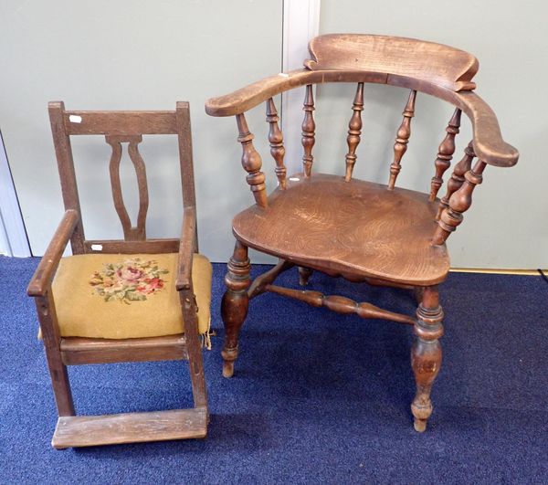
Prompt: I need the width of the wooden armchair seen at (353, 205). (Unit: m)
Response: about 0.61 metres

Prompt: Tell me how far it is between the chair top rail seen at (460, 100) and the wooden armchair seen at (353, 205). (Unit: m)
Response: about 0.33 metres

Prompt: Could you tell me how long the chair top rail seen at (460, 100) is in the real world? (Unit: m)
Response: about 0.65 metres

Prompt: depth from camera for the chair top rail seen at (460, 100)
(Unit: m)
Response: about 1.71 metres

